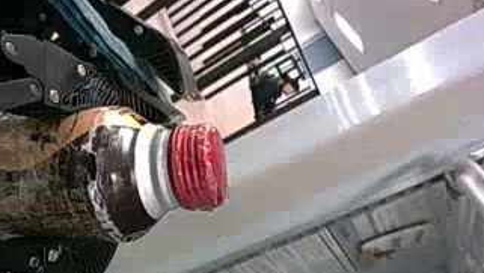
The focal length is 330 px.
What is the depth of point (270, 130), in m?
0.218
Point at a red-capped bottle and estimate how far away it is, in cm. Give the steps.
Pixel: (83, 175)
Endpoints: (91, 110), (91, 236)
Apparent size = 236 − 110 = 126 px
True size ≈ 5.2 cm
Distance = focal length × true size ÷ apparent size = 330 × 5.2 ÷ 126 = 13.6 cm
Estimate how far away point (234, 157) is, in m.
0.225
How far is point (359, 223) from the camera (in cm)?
28.0
